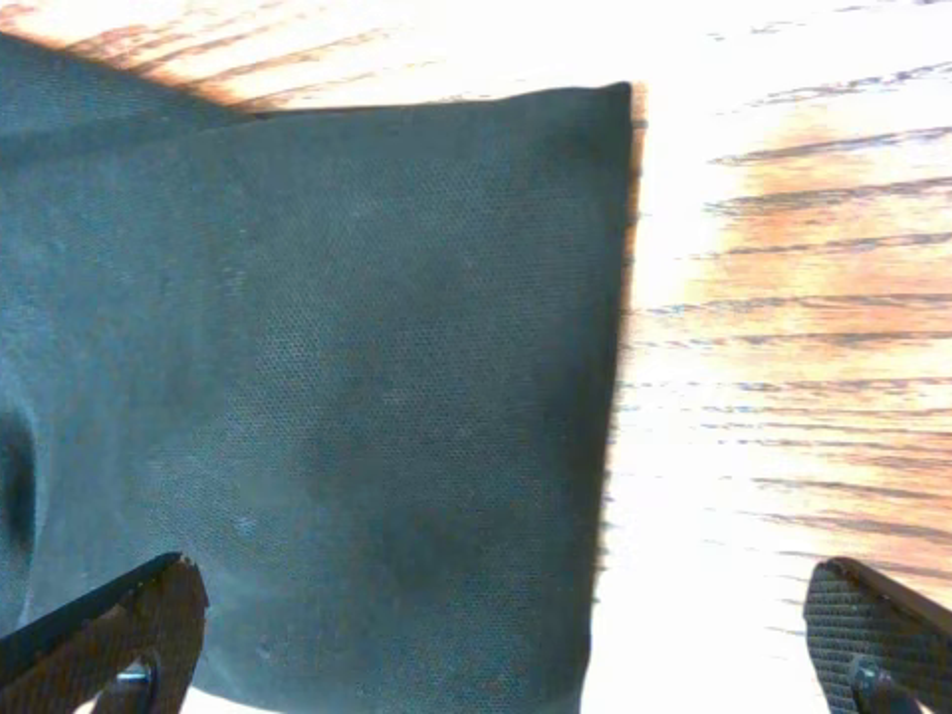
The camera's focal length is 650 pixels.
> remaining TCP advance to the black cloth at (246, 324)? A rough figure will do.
0.07 meters
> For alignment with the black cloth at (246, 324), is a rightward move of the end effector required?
No
